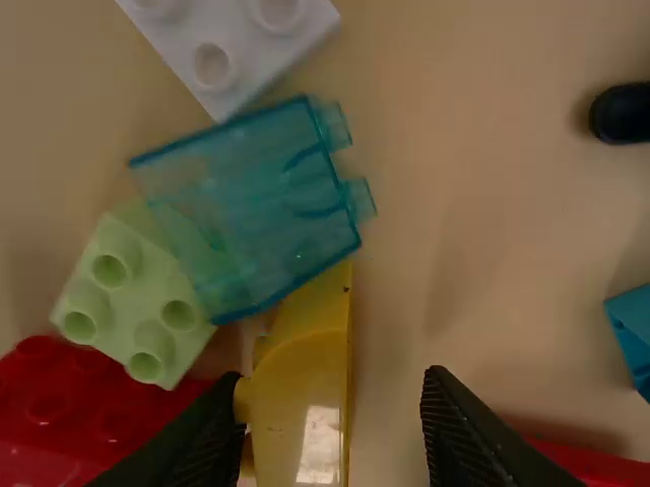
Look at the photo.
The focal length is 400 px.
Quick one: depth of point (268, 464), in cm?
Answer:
7.5 cm
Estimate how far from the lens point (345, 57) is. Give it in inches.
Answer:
3.3 in
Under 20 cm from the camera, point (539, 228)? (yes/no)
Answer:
Yes
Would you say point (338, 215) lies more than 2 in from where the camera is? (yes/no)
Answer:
Yes
